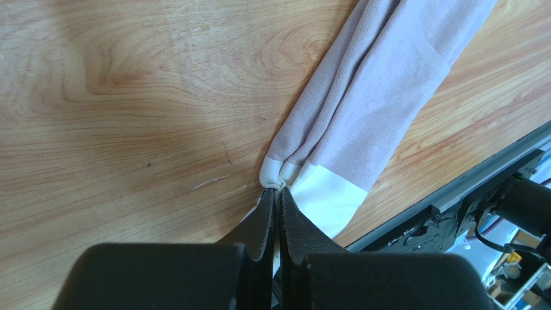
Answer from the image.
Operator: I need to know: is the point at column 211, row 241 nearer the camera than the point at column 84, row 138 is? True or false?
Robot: False
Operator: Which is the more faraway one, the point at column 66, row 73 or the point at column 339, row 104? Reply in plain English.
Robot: It would be the point at column 339, row 104.
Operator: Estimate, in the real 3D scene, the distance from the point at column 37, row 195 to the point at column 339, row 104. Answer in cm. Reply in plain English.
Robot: Somewhere around 12.8 cm.
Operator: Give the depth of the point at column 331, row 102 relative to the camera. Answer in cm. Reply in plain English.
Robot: The camera is 13.8 cm from the point at column 331, row 102.
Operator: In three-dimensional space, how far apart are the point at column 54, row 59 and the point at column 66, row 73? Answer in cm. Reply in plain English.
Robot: Best guess: 0.5 cm.
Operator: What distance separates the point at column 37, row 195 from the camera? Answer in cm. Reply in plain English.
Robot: 9.4 cm, roughly.
